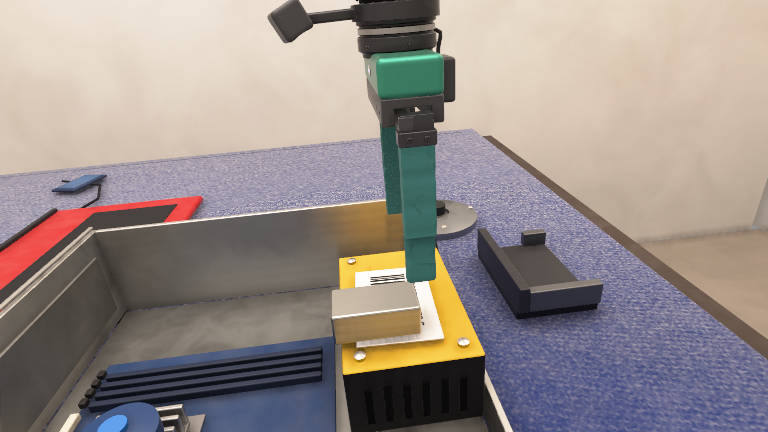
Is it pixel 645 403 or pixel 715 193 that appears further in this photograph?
pixel 715 193

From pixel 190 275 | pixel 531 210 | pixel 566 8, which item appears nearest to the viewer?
pixel 190 275

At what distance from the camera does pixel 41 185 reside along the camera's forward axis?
134.0cm

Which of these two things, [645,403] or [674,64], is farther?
[674,64]

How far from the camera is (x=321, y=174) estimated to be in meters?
1.247

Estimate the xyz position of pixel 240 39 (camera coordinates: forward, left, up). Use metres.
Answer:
(1.679, 0.556, 0.684)

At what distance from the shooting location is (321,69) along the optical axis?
1758mm

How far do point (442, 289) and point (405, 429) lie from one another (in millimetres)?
159

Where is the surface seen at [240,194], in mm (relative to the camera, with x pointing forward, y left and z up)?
(1147, 380, 57)

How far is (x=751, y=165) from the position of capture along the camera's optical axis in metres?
2.173

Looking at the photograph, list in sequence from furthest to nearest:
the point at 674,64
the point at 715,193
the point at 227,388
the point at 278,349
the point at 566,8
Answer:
1. the point at 715,193
2. the point at 674,64
3. the point at 566,8
4. the point at 278,349
5. the point at 227,388

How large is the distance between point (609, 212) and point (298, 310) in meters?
2.008

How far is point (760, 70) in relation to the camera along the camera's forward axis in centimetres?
196.9

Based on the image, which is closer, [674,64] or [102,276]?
[102,276]

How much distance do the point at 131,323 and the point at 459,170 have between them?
0.851m

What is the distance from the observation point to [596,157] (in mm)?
2059

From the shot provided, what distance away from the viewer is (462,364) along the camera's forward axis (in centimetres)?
42.2

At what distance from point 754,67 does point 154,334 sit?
100.55 inches

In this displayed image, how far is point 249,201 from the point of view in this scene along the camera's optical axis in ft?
3.599

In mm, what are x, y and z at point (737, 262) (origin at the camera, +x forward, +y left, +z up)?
(2067, -1686, -222)

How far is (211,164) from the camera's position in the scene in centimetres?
141.5

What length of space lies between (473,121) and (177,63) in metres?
1.236

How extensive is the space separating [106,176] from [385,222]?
3.632 ft
